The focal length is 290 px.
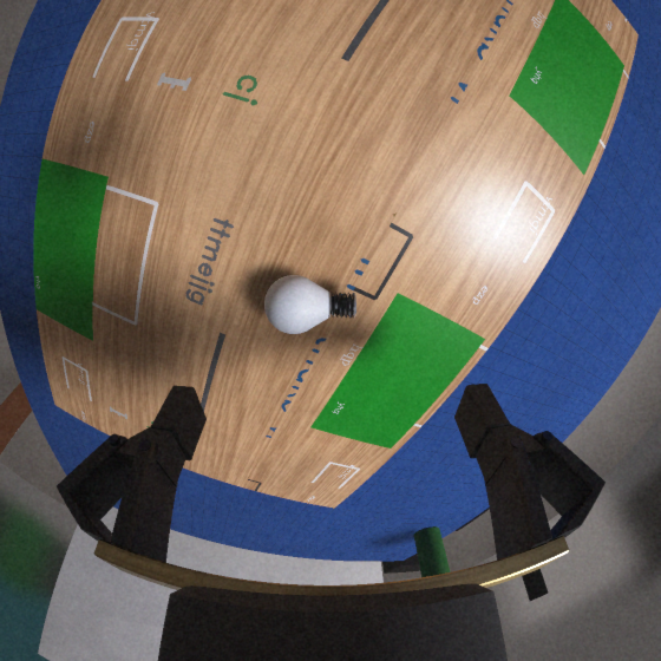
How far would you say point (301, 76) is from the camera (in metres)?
0.089

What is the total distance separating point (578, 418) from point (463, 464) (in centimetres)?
13.8

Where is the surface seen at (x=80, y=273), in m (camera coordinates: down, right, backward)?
(-0.034, -0.148, -0.127)

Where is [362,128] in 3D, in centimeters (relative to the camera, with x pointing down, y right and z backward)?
(-8.5, 1.4, -10.2)

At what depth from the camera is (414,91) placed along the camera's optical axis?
9.3 cm

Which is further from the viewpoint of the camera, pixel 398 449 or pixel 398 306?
pixel 398 449

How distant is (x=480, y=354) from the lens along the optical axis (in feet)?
0.537

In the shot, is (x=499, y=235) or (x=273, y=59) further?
(x=499, y=235)

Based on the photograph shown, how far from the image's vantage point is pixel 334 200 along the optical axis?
11.9cm

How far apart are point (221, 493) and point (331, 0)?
0.365m

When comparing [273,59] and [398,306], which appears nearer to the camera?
[273,59]

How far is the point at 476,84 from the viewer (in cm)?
8.8

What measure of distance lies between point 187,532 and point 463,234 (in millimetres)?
472

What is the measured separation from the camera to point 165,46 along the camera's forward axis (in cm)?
7.3

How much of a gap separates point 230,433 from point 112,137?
0.652ft

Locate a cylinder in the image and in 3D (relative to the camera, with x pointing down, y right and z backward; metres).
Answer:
(431, 551), at (0.274, 0.125, -0.275)

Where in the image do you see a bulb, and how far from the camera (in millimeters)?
(303, 305), 117 millimeters

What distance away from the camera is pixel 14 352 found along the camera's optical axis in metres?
0.154

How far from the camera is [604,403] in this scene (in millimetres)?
1468
